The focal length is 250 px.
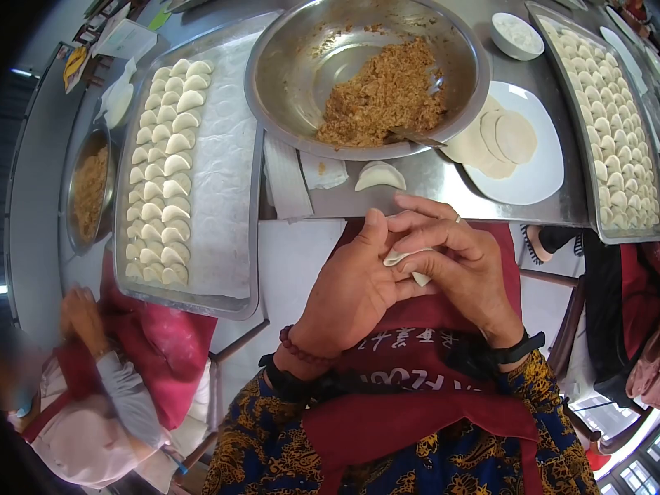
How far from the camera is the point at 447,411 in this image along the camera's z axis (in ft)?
0.503

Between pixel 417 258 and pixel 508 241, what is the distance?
0.292m

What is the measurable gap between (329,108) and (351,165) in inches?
3.32

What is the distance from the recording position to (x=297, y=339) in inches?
8.22

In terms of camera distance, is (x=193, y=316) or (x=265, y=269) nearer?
(x=193, y=316)

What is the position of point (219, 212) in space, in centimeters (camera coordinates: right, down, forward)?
(-16.3, -5.0, 34.7)

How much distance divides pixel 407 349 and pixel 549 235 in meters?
0.734

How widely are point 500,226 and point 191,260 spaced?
52.7 centimetres

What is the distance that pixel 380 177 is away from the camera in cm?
28.8

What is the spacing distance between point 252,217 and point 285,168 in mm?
72

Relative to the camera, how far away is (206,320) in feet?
1.824

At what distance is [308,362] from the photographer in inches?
8.32

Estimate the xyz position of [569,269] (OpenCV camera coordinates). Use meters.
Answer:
(1.015, 0.095, 0.712)

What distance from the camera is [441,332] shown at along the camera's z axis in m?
0.290

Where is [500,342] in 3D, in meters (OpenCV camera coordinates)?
(0.172, 0.098, 0.202)

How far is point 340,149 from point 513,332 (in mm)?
251

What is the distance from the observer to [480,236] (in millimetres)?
179

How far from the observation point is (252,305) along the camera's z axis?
0.956 ft

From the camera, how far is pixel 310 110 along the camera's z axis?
0.309m
